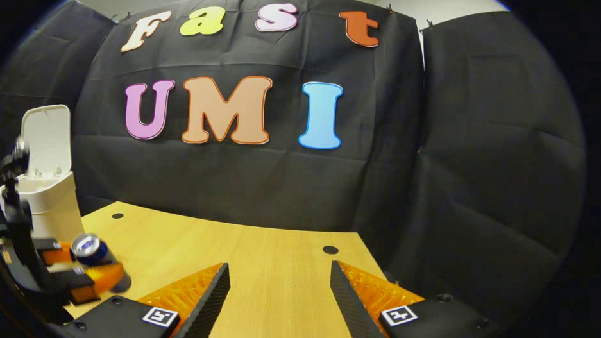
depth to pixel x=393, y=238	86 cm
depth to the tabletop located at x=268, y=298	37 cm
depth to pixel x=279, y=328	28 cm
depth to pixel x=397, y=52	73 cm
